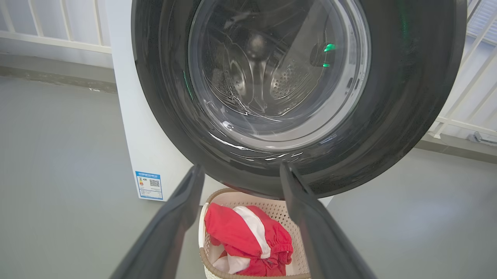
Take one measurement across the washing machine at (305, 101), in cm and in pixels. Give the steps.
Actual size ≈ 54.1 cm
Edges: (119, 101), (444, 101)
Apparent size = 444 − 119 = 325 px
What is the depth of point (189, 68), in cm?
36.0
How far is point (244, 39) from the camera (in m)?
0.354
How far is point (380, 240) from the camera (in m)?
0.592
